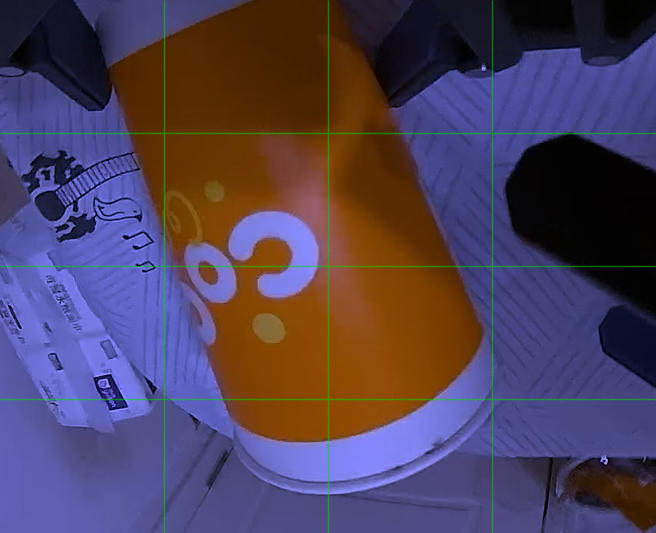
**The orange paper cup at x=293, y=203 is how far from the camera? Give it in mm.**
126

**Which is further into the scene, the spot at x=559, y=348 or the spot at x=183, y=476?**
spot at x=183, y=476

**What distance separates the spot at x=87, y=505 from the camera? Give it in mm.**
1067

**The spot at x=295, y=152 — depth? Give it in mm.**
124

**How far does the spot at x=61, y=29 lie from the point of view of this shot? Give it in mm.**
96

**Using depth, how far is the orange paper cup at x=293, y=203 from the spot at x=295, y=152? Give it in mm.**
11

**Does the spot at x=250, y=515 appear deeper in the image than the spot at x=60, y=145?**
Yes

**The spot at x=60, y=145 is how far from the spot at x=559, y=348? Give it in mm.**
210

